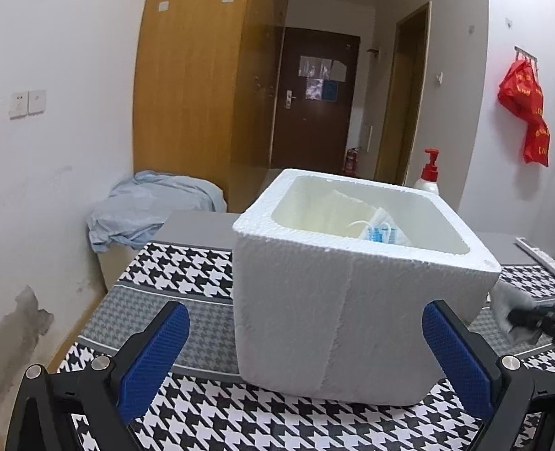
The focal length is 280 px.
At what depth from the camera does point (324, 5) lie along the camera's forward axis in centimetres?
298.0

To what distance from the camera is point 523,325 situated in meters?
0.17

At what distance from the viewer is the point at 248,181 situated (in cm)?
215.3

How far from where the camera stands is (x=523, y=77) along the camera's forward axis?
898 mm

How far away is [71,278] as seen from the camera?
0.97 metres

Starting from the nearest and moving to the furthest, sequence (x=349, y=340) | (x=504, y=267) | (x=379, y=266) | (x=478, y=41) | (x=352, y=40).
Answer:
(x=379, y=266)
(x=349, y=340)
(x=504, y=267)
(x=478, y=41)
(x=352, y=40)

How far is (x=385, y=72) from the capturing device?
2624 millimetres

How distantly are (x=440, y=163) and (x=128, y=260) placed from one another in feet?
5.99

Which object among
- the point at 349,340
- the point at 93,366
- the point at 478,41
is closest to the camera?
the point at 93,366

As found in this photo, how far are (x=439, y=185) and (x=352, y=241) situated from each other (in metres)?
1.72

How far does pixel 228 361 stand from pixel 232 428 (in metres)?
0.08

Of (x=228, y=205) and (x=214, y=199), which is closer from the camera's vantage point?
(x=214, y=199)

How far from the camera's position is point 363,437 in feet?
0.60

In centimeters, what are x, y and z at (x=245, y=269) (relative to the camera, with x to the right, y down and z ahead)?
(-2.0, 2.7, 17.3)

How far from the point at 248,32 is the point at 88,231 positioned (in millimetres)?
1305

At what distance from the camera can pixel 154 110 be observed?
1329 mm

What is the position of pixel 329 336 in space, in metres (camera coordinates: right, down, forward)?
(0.035, 0.077, 0.181)

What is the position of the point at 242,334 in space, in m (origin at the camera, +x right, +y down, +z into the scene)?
(-0.028, 0.082, 0.201)

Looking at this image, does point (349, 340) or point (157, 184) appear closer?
point (349, 340)

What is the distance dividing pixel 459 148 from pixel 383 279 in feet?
5.23

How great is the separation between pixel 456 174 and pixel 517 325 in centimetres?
147.6

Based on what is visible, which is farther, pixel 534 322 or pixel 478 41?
pixel 478 41

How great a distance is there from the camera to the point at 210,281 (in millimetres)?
383
